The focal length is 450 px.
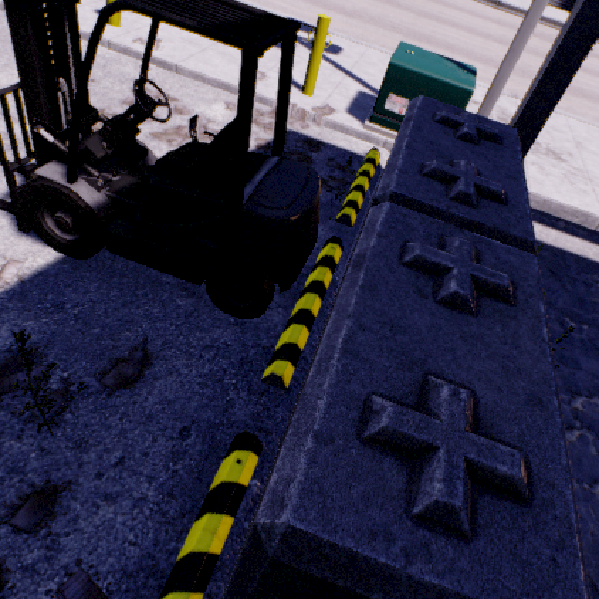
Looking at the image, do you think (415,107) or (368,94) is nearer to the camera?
(415,107)

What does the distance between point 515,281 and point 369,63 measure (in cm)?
980

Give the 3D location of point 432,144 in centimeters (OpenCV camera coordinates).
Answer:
(94, -109, 329)

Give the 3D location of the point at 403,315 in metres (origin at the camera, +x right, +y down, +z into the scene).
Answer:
(0.43, 0.07, 1.89)

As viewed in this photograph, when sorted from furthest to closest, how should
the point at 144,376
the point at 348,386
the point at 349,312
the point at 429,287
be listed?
the point at 144,376 > the point at 429,287 > the point at 349,312 > the point at 348,386

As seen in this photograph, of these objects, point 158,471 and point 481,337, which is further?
point 158,471

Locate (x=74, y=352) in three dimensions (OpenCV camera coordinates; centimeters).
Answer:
(-179, 43, 359)

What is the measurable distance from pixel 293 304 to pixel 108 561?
2.67 meters

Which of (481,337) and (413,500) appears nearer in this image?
(413,500)

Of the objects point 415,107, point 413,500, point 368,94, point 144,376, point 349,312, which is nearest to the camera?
point 413,500

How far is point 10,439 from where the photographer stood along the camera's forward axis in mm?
2996

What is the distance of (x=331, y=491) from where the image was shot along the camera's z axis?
1264mm

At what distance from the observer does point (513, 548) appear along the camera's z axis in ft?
4.13

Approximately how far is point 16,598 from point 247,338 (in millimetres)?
2386

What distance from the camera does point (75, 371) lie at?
3.47 metres

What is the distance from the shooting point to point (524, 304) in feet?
7.02

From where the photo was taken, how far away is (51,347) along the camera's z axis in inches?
141

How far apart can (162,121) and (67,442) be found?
255cm

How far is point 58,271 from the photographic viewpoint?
4.17 metres

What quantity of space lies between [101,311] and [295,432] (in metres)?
3.06

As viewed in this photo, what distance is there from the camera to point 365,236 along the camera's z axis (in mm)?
2336

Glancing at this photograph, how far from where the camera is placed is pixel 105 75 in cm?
734

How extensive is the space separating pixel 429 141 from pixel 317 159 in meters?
3.78
